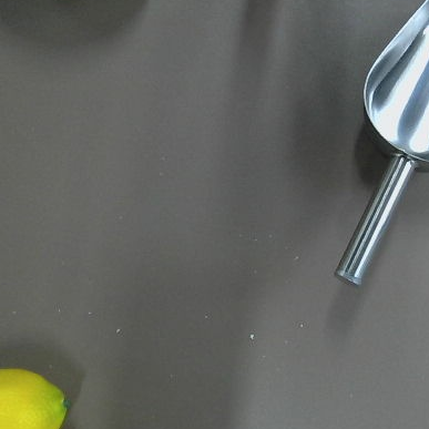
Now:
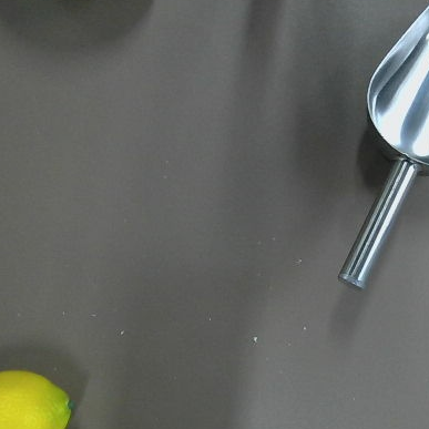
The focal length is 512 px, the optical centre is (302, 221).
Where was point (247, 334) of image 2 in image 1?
[244, 331]
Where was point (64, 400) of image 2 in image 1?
[60, 398]
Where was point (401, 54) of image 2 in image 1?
[398, 50]
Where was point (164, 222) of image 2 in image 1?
[160, 219]
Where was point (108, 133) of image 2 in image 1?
[103, 130]
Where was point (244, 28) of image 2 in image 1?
[240, 23]
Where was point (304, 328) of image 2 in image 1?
[301, 325]
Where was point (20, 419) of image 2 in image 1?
[15, 417]
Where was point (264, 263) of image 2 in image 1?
[260, 260]
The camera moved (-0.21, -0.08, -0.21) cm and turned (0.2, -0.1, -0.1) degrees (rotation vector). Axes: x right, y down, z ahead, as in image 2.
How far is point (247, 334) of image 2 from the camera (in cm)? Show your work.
Same point in image 1: (244, 331)
Lens distortion: small
With the camera's turn undone = (244, 331) rotated by (-0.2, 0.1, 0.1) degrees = (245, 333)
Shift in x = 245 - 247 = -2 px, too small to triangulate
Depth by eye ≈ 37.6 cm
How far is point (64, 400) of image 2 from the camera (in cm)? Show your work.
Same point in image 1: (60, 398)
Lens distortion: small
With the camera's turn undone = (60, 398) rotated by (-0.2, 0.1, 0.1) degrees = (60, 399)
Shift in x = 60 - 64 = -4 px, too small to triangulate
Depth by eye ≈ 34.1 cm
